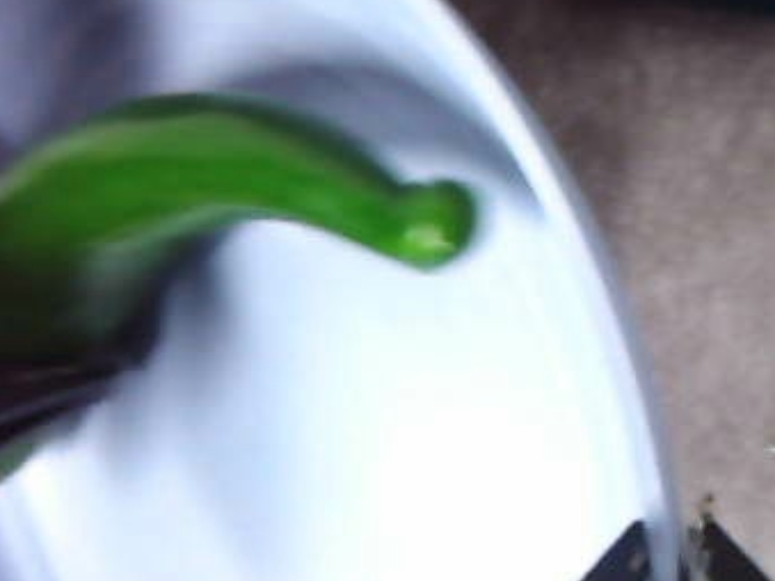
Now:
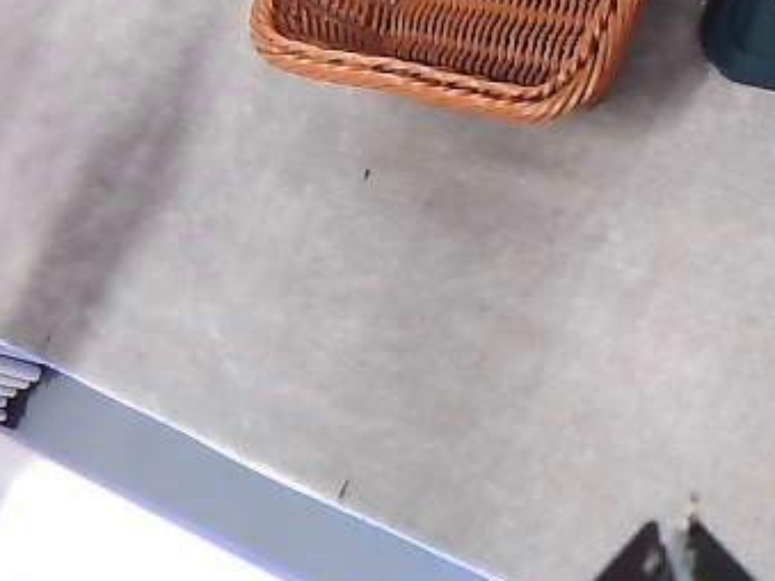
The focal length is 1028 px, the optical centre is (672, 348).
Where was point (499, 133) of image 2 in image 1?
hidden
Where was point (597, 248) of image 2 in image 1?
hidden
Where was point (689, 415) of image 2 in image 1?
out of view
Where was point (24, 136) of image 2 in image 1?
out of view
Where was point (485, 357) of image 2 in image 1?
hidden
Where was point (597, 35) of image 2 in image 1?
hidden
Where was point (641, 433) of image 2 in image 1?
out of view
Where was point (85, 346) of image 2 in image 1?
out of view
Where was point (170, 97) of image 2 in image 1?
out of view
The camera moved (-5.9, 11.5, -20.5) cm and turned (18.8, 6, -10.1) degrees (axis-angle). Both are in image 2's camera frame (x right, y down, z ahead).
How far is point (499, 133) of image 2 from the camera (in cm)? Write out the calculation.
Same point in image 1: hidden, so can't triangulate
Depth ≈ 49.9 cm
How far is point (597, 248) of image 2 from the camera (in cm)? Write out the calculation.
Same point in image 1: hidden, so can't triangulate
Depth ≈ 46.3 cm
